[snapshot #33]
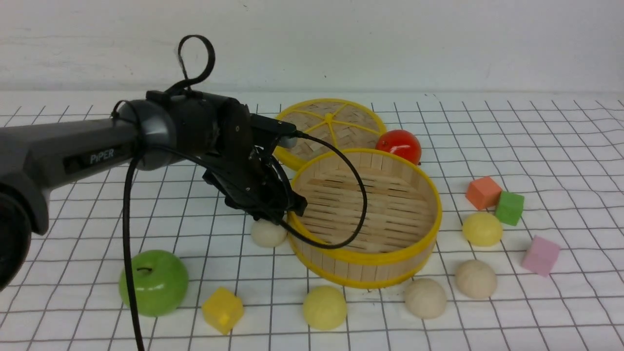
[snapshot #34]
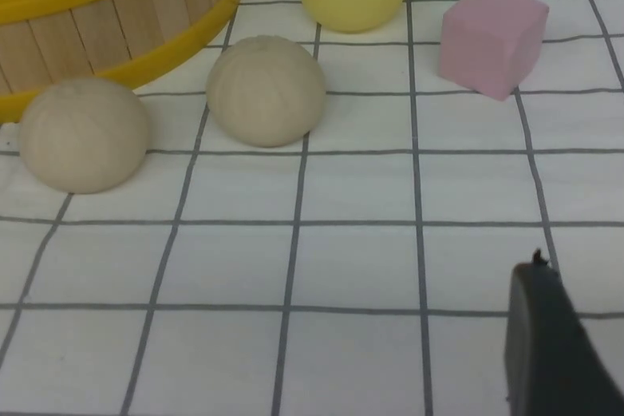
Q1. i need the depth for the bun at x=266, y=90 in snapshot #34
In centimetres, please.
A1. 30.1

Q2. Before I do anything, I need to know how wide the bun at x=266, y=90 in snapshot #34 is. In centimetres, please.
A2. 5.1

